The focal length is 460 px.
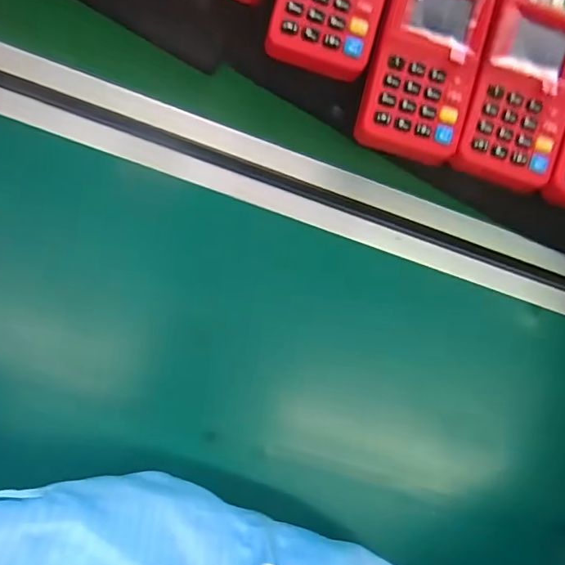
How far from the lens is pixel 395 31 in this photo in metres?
0.300

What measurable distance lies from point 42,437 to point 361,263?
14.53 inches

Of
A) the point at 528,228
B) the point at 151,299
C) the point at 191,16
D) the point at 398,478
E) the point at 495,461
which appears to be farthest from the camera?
the point at 151,299

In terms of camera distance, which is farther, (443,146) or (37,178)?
(37,178)

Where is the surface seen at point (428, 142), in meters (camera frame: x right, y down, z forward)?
(0.085, -0.082, 0.303)

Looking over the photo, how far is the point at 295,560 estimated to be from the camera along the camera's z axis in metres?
0.200

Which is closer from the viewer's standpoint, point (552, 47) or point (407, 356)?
point (552, 47)

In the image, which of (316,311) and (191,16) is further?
(316,311)

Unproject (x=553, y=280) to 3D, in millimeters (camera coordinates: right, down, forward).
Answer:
(184, 1, 349)

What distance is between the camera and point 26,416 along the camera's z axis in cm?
40.6

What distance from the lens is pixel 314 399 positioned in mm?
510

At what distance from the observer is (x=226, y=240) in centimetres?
52.7

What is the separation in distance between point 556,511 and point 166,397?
36.9 centimetres

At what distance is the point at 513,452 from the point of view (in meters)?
0.397

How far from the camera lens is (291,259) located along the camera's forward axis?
1.739 ft

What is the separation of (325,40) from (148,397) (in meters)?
0.378

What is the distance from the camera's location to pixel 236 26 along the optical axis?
0.972 feet

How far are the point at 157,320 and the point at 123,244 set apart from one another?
0.091 metres

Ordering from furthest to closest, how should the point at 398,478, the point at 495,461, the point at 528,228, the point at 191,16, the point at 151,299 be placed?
the point at 151,299, the point at 398,478, the point at 495,461, the point at 528,228, the point at 191,16

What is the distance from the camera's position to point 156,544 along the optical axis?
7.09 inches

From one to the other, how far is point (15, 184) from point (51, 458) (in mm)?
260

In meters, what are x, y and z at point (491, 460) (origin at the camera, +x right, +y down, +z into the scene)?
(0.176, 0.154, 0.408)

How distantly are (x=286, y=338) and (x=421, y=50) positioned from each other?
31.2 centimetres
